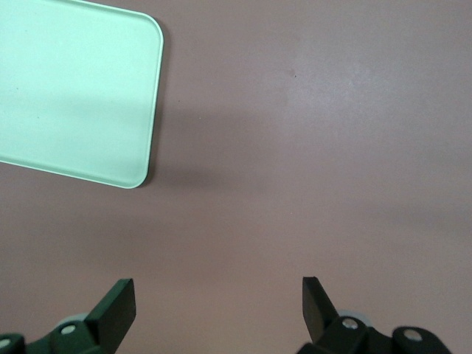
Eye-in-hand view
lateral gap from the fingertips to the tray at (x=81, y=60): Left 22.5cm
required vertical end effector shift to the tray at (x=81, y=60), wrist frame: Up 20.6cm
